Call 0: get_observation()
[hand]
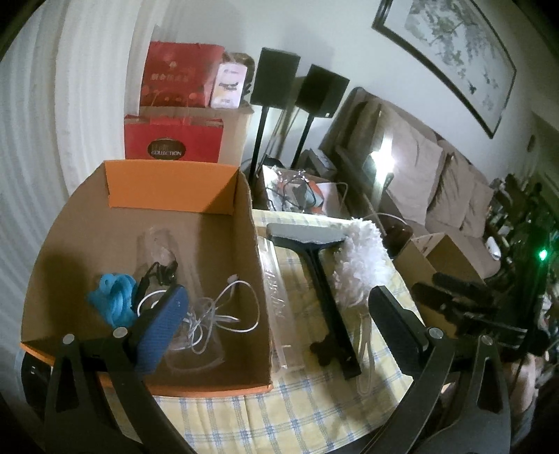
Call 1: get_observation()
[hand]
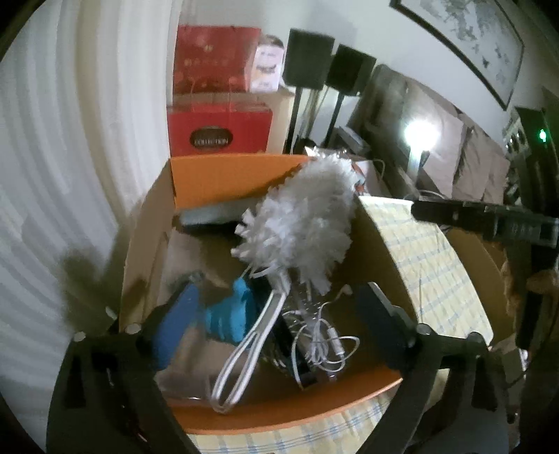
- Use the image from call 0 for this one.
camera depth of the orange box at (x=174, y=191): 31.5cm
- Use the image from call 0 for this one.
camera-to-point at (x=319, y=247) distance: 36.3cm
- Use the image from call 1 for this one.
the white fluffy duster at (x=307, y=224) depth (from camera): 20.0cm
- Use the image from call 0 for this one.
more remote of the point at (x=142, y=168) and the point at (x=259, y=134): The point at (x=259, y=134)
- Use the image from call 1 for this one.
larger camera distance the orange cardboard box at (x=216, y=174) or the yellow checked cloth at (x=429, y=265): The yellow checked cloth
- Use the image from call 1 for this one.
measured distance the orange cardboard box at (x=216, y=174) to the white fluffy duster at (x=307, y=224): 15.6cm
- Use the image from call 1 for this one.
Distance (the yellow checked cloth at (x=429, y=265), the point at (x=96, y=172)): 55.9cm
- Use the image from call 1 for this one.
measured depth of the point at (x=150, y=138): 32.7cm
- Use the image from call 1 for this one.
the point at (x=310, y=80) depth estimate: 62.6cm
